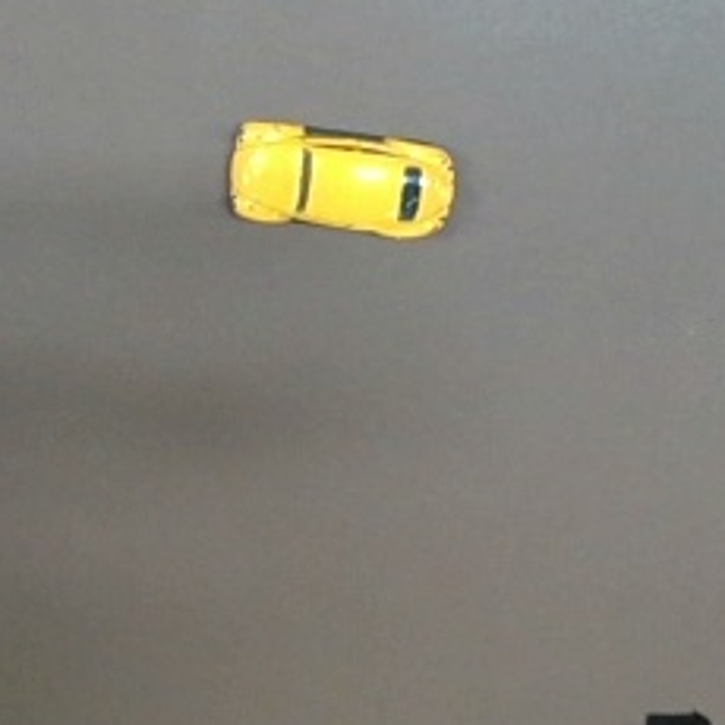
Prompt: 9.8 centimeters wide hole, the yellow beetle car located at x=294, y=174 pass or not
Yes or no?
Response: yes

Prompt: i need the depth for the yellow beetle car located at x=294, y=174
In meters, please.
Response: 0.560 meters

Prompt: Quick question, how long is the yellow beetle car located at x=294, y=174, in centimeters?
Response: 10.4 centimeters

